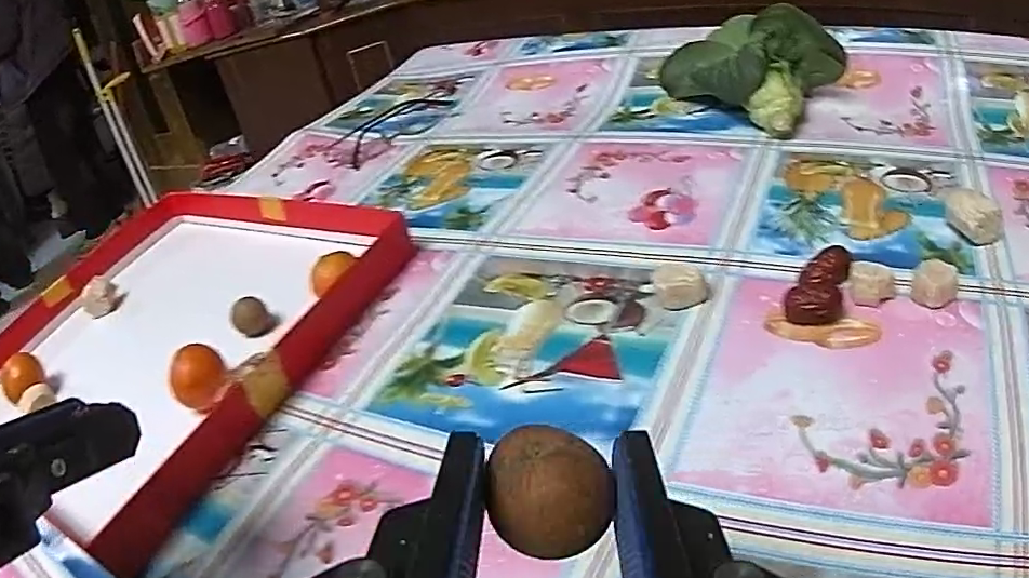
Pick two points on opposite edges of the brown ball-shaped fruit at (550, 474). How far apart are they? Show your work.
Real size ~ 2.3 cm
Edge pixels: (550, 427), (550, 559)
Size in the image = 559 - 427 = 132 px
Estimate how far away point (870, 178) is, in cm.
36.9
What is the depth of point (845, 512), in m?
0.20
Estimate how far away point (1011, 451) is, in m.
0.20
